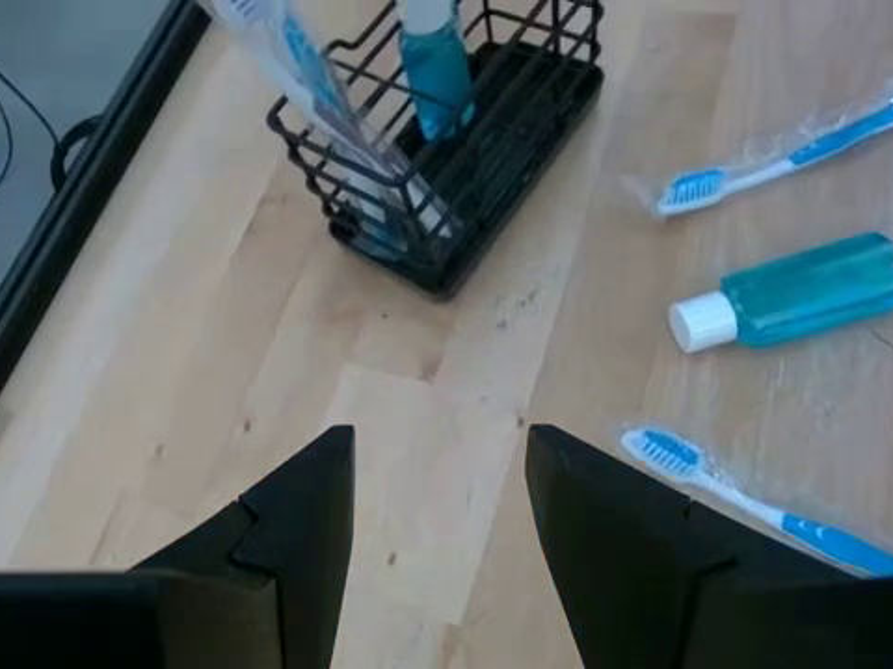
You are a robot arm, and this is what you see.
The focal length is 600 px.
Q: Between the white cap at (702,318) and the image centre, which has the larger pixel x-coordinate, the centre or the object?
Options: the object | the centre
A: the object
Q: If this image were projected onto a thin translucent screen, which side of the small teal bottle at (843,281) would the white cap at (702,318) seem to be on, right or left, to someone standing behind the screen?
Options: left | right
A: right
Q: From the camera's view, does the blue handle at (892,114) add to the count of things on the gripper's right side?
Options: no | yes
A: yes
Q: Would a rightward sideways sweep of the gripper, in the camera's view, be the direction that could clip the blue handle?
Options: no | yes
A: yes
